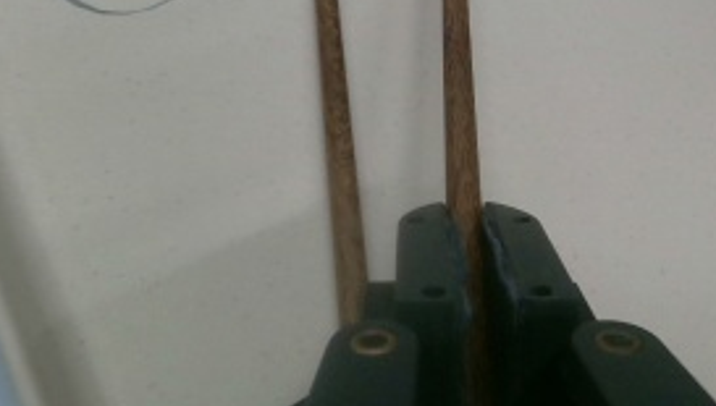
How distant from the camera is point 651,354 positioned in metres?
0.066

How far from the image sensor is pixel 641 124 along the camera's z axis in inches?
6.08

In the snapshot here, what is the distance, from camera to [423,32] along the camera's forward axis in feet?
0.497

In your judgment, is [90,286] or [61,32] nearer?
[90,286]

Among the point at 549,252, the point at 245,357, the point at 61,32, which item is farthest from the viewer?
the point at 61,32

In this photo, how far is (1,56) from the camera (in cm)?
12.5

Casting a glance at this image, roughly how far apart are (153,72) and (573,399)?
0.357ft

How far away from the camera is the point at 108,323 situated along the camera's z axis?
0.106m

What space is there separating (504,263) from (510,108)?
0.071 m

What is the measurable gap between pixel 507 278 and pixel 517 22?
10.4 centimetres

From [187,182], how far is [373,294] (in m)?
0.053

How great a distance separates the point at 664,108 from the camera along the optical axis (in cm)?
15.9

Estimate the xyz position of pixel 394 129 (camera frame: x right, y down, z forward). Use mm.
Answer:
(9, -17, 137)

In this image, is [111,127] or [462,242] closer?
[462,242]

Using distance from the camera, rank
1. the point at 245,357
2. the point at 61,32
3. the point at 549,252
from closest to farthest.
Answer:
the point at 549,252
the point at 245,357
the point at 61,32

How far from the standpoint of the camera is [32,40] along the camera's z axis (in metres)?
0.128

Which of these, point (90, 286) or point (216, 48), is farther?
point (216, 48)

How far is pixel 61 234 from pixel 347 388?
7.4cm

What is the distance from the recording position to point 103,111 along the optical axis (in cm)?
12.4

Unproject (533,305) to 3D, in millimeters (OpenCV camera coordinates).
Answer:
(24, 14, 74)

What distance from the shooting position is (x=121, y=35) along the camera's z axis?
13.3 centimetres

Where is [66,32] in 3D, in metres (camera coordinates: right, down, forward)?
(-0.063, -0.037, 0.130)

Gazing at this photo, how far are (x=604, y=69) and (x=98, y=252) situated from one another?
0.454 feet
